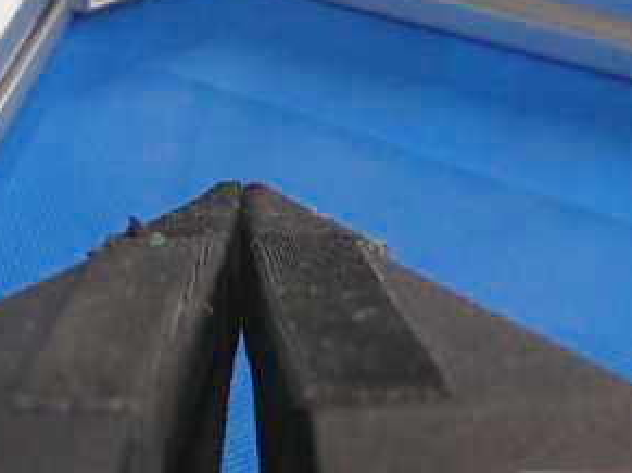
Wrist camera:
Report the depth value at the spot at pixel 385,424. Answer in cm. Roughly is fine.
7 cm
Depth estimate for the spot at pixel 211,16, please. Answer in cm. Roughly is fine.
32 cm
Is the spot at pixel 624,341 or the spot at pixel 533,31 the nearer one?
The spot at pixel 624,341
If you stretched a string from the spot at pixel 155,16 straight to the spot at pixel 533,31, how long would it be (cm)? Roughly is fine.
9 cm
Is the separation between the spot at pixel 155,16 and the camera under 70 cm? (Y/N)
Y
How far away does the spot at pixel 454,233 sit from the point where this was shot (cm)? Roughly is fine.
29 cm
